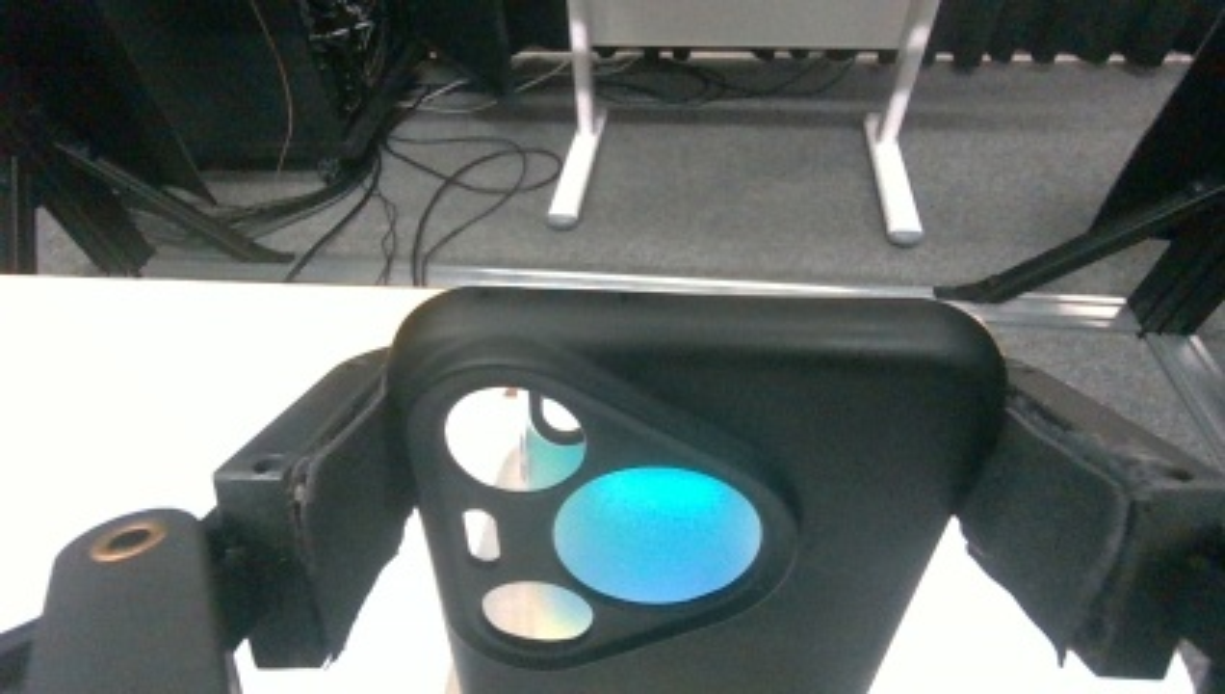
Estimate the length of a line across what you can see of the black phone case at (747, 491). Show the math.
True size ≈ 7.1 cm
Opposite edges: (417, 491), (963, 491)
Size in pixels = 963 − 417 = 546 px
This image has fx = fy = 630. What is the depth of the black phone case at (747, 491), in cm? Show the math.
Depth = focal length × true size ÷ size in pixels = 630 × 7.1 ÷ 546 = 8.2 cm
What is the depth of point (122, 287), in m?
0.415
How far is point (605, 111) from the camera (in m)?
1.738
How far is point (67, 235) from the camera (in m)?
1.294
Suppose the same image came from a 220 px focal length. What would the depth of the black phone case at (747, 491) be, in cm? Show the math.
Depth = focal length × true size ÷ size in pixels = 220 × 7.1 ÷ 546 = 2.9 cm
